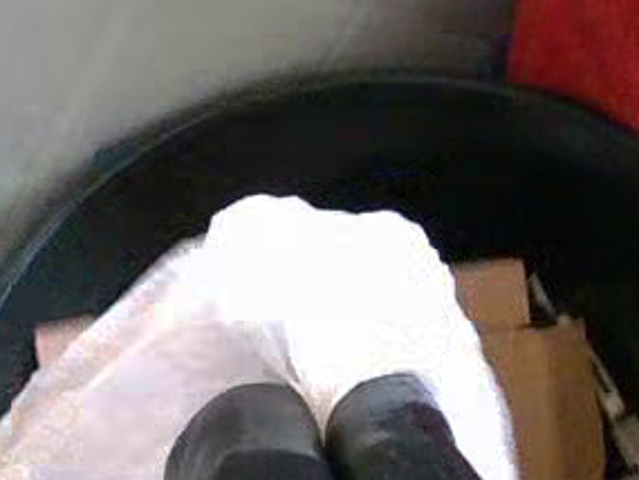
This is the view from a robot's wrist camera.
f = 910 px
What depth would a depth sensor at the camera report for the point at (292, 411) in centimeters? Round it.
It's roughly 9 cm from the lens.
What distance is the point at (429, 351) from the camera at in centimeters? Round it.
Roughly 11 cm from the viewpoint.
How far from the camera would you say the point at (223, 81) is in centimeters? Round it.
It's roughly 40 cm from the lens.
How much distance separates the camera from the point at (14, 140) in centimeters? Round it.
It's 36 cm away.
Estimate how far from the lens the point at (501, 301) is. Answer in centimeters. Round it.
Maybe 38 cm.
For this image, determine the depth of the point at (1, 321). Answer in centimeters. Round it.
33 cm or so.
